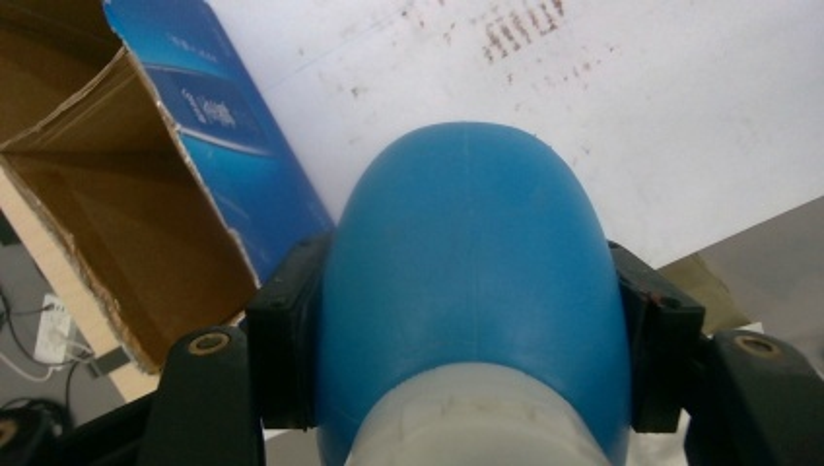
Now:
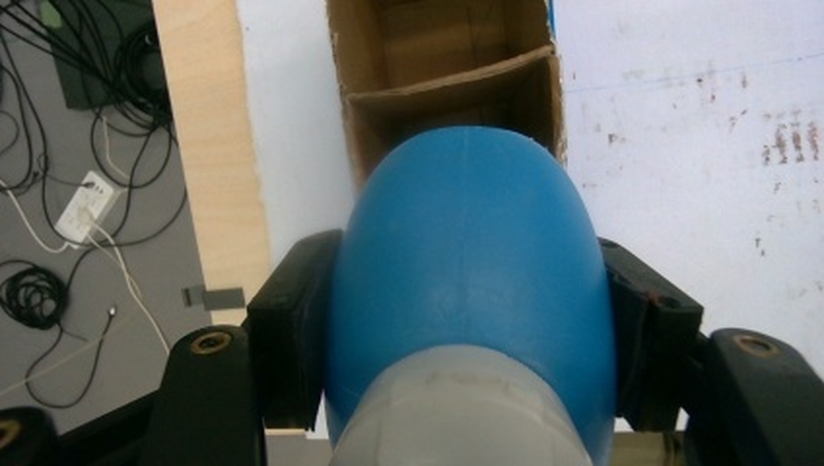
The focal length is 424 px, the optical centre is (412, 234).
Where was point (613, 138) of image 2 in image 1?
[356, 92]
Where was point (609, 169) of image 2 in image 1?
[365, 120]
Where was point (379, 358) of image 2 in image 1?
on the gripper
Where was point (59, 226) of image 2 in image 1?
[37, 355]
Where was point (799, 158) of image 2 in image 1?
[516, 46]
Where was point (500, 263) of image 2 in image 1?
moved
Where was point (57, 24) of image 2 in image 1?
out of view
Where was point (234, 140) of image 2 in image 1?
hidden
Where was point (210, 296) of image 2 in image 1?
[102, 361]
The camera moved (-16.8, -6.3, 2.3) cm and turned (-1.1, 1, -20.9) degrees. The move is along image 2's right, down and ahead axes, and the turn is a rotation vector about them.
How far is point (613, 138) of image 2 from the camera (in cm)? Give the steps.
In image 1: (356, 92)
Lens distortion: small
Without the rotation = (356, 92) rotated by (1.1, -1, 20.9) degrees = (405, 71)
Shift in x = 405 - 613 = -208 px
Pixels from centre = 405 - 412 = -7 px
Depth = (focal length × move right - pixels from centre × move ahead) / shift = (424 × (-16.8) - (-7) × 2.3) / (-208) = (-7123.2 - (-16.1)) / (-208) = -7107.1 / (-208) = 34.2 cm
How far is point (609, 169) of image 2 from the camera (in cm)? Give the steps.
In image 1: (365, 120)
Lens distortion: small
Without the rotation = (365, 120) rotated by (1.1, -1, 20.9) degrees = (403, 101)
Shift in x = 403 - 609 = -206 px
Pixels from centre = 403 - 412 = -9 px
Depth = (focal length × move right - pixels from centre × move ahead) / shift = (424 × (-16.8) - (-9) × 2.3) / (-206) = (-7123.2 - (-20.7)) / (-206) = -7102.5 / (-206) = 34.5 cm
